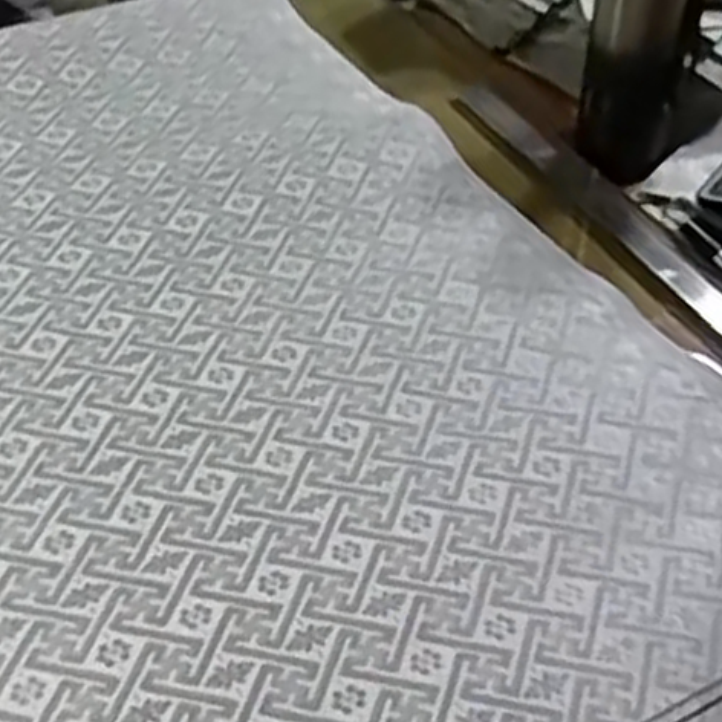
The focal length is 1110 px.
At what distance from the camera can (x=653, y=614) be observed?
2.019ft

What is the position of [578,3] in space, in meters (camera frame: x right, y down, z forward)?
(0.197, -0.323, 0.987)

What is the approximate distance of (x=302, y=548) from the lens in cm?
64.9

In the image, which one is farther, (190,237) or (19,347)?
(190,237)

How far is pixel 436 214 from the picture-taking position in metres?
0.874

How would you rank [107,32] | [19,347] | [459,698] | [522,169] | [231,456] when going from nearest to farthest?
[459,698], [231,456], [19,347], [522,169], [107,32]

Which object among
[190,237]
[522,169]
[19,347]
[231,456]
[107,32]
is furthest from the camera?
[107,32]

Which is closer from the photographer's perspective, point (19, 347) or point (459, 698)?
point (459, 698)

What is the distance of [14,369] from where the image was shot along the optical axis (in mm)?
757

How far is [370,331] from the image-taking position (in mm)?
781

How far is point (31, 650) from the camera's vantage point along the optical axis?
0.603 m

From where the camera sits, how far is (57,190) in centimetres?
90.6

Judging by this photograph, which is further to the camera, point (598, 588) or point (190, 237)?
point (190, 237)

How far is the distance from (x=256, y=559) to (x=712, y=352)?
35.4 centimetres

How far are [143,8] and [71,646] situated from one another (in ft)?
2.316

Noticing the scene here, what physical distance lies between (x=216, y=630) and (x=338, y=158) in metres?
0.444

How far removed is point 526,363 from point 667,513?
0.480 feet

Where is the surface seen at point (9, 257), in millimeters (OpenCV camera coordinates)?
(-263, -78, 844)

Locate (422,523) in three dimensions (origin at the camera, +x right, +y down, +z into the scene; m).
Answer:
(0.037, 0.097, 0.662)

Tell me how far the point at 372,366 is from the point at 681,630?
0.270 meters

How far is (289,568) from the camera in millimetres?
638

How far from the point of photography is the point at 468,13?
3.590 ft

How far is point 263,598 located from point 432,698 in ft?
0.365
